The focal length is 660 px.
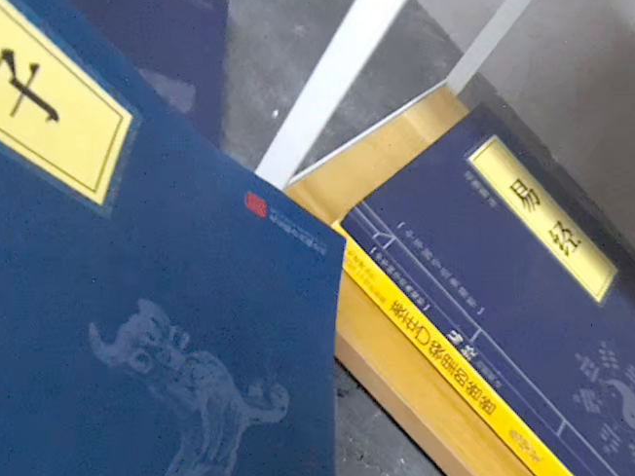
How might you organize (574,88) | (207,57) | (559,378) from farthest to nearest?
(574,88) > (207,57) > (559,378)

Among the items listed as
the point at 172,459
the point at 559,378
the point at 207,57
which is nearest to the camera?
the point at 172,459

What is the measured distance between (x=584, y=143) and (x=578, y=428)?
0.31 m

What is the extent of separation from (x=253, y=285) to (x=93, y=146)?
0.167ft

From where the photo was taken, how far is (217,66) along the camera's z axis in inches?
14.09

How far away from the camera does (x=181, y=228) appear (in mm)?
177

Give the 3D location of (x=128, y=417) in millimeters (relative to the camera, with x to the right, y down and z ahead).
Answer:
(-40, 36, 139)

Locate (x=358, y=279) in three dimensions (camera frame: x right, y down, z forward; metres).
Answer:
(0.017, 0.018, 0.271)

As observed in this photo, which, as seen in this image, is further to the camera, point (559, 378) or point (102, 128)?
point (559, 378)

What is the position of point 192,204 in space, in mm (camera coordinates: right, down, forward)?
(-33, -7, 184)

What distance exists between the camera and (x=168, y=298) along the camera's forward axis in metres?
0.16

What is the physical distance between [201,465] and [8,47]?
9.8cm

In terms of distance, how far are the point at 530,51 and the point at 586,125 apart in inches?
2.72

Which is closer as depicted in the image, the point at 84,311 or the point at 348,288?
the point at 84,311

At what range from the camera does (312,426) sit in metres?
0.17

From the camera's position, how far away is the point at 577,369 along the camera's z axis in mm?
275

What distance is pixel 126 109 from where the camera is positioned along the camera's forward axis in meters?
0.18

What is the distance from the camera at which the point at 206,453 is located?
146 mm

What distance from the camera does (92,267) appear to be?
0.15 meters

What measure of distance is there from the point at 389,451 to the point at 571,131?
13.16 inches

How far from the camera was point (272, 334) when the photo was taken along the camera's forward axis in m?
0.18

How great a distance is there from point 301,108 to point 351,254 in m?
0.07
